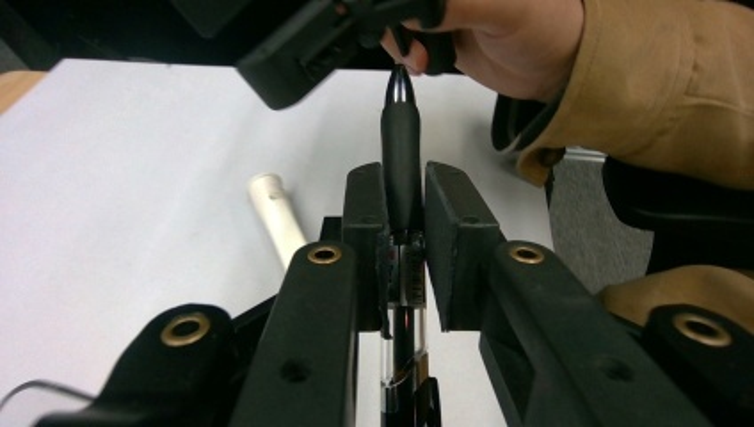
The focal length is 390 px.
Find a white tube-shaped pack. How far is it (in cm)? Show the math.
Pixel: (267, 194)
Opposite edges: (265, 224), (293, 213)
Size in pixels = sqrt((293 - 265)^2 + (224 - 213)^2) = 30 px
Real size ≈ 2.0 cm
Depth = focal length * real size / size in pixels = 390 * 2.0 / 30 = 26.0 cm
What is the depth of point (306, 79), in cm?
14.3
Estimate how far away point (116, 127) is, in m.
0.35
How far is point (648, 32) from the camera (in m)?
0.20
